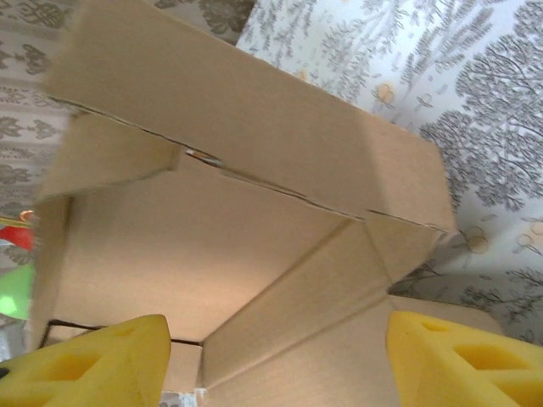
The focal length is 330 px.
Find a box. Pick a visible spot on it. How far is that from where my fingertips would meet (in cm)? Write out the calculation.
Where the fingertips would meet: pixel (278, 329), depth ~ 9.3 cm
Box: pixel (223, 198), depth ~ 18.4 cm
Ahead = object depth - fingertip depth = 18.4 - 9.3 = 9.1 cm
Right of the fingertips ~ -2.9 cm
Down from the fingertips ~ -3.8 cm
Straight-line distance = sqrt(ahead**2 + right**2 + down**2) = sqrt(9.1**2 + (-2.9)**2 + (-3.8)**2) = 10.3 cm
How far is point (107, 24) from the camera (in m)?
0.102
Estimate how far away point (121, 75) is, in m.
0.098
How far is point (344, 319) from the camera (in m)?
0.196
